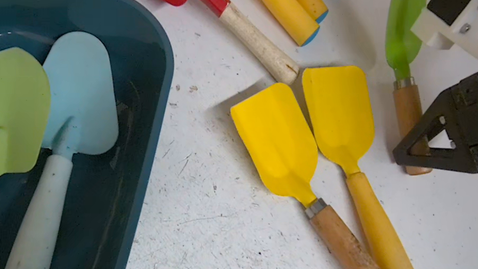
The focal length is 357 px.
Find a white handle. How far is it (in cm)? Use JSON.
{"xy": [40, 245], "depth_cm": 22.1}
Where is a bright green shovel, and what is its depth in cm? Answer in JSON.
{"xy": [405, 4], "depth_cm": 32.8}
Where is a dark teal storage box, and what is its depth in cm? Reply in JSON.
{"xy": [136, 89], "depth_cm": 29.0}
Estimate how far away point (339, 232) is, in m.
0.292
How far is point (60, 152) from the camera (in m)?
0.255
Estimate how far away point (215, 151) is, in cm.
31.1
